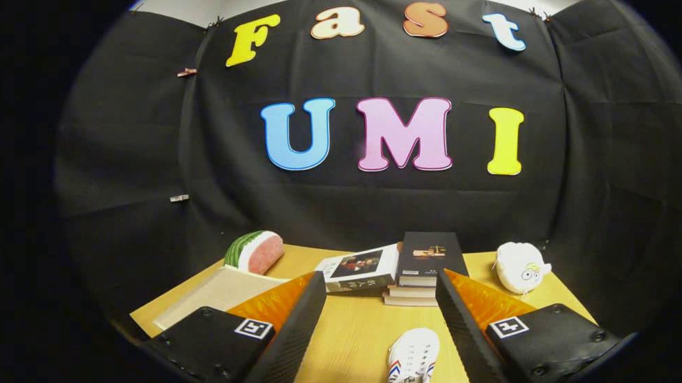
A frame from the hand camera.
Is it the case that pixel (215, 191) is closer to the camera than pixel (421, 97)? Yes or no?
no
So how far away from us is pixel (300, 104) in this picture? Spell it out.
ninety-two centimetres
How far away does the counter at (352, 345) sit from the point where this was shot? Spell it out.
forty centimetres
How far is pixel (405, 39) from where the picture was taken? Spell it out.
seventy-five centimetres
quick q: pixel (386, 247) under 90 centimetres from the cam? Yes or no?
yes
